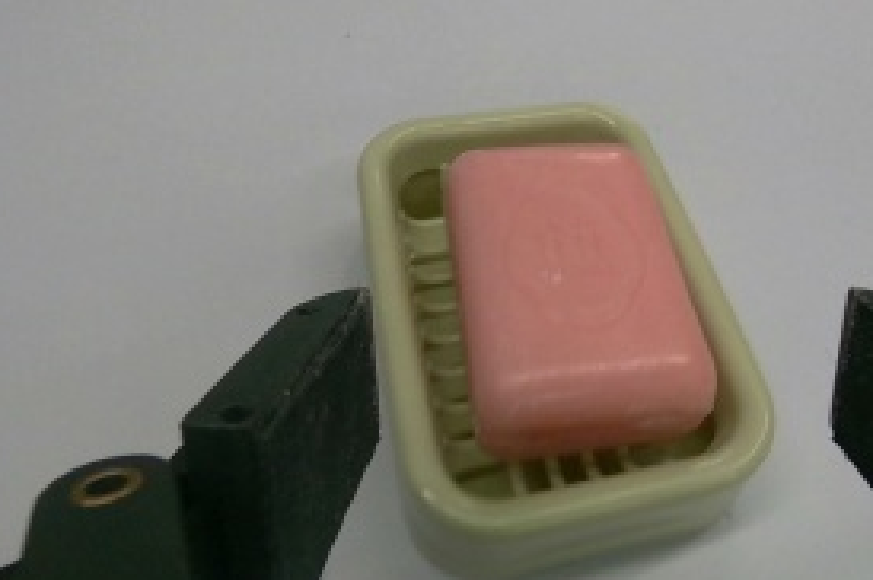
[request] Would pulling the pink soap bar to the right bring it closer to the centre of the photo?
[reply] No
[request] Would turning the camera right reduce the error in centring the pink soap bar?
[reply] Yes
